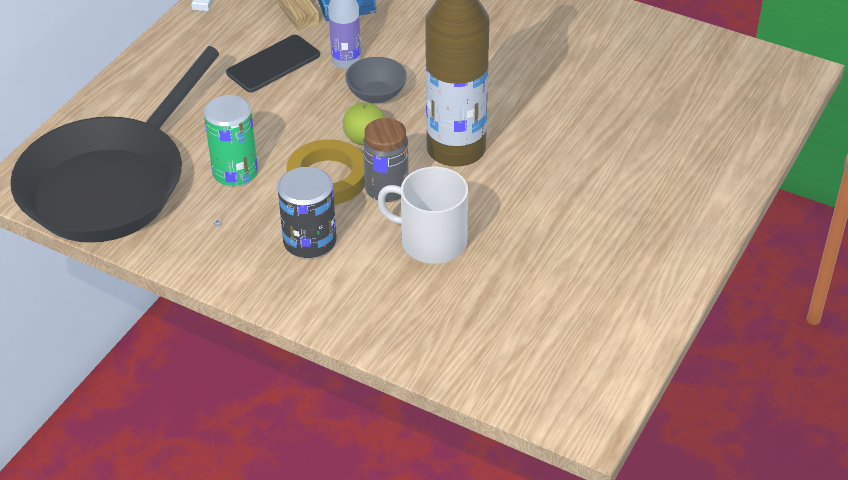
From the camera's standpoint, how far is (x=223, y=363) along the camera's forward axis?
3.131 m

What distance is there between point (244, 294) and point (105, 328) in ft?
3.738

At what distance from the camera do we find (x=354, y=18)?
2.329m

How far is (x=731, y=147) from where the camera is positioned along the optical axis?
7.386 feet

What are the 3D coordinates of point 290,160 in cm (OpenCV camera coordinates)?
(-19.2, -11.5, 220.3)

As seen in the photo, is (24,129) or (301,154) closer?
(301,154)

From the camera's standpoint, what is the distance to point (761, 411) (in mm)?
3032

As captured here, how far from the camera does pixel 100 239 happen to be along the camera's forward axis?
6.929ft

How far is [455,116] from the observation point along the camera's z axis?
2.159m

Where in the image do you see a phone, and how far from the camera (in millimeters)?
[272,63], 2385 millimeters

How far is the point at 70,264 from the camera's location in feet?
9.559

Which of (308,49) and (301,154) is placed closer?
(301,154)

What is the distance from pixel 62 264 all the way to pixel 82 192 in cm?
73.7

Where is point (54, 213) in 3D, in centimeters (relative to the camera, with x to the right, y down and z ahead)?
(-52.2, -3.7, 215.8)

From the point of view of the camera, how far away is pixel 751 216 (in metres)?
2.149

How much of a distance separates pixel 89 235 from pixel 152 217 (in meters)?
0.093

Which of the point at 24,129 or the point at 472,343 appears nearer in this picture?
the point at 472,343

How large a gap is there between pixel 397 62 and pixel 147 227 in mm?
475
